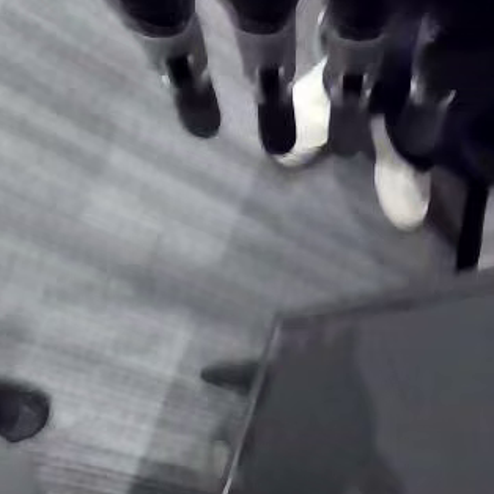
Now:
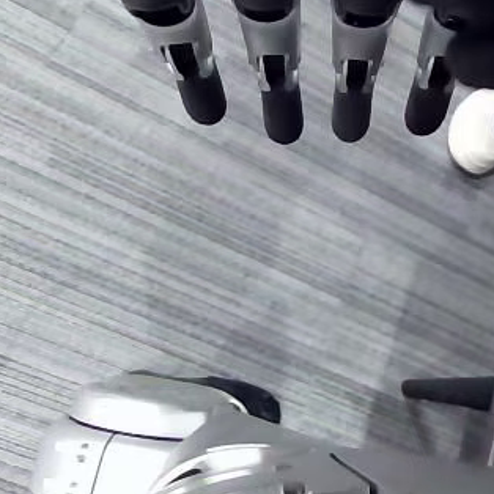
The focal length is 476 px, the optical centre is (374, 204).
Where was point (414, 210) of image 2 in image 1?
[225, 195]
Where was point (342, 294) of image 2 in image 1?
[135, 280]
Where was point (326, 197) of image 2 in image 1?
[121, 177]
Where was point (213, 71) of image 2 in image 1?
on the gripper
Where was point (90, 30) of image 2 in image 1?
out of view
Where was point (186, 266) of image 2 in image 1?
out of view
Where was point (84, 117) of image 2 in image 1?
out of view
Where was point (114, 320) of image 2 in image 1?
out of view
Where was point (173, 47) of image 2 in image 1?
on the gripper
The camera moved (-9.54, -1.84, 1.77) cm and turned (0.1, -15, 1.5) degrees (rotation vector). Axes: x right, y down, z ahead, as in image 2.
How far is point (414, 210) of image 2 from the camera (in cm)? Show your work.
Same point in image 1: (225, 195)
Lens distortion: small
Corrected for the turn = (225, 195) rotated by (-0.1, 15, -1.5) degrees = (354, 198)
Shift in x = 354 − 414 = -60 px
Pixels from centre = 354 − 374 = -20 px
Depth = (focal length × move right − pixels from centre × move ahead) / shift = (476 × (-9.54) − (-20) × 1.77) / (-60) = (-4541.04 − (-35.4)) / (-60) = -4505.64 / (-60) = 75.1 cm
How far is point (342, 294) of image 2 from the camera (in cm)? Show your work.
Same point in image 1: (135, 280)
Lens distortion: small
Corrected for the turn = (135, 280) rotated by (-0.1, 15, -1.5) degrees = (278, 278)
Shift in x = 278 − 342 = -64 px
Pixels from centre = 278 − 374 = -96 px
Depth = (focal length × move right − pixels from centre × move ahead) / shift = (476 × (-9.54) − (-96) × 1.77) / (-64) = (-4541.04 − (-169.92)) / (-64) = -4371.12 / (-64) = 68.3 cm
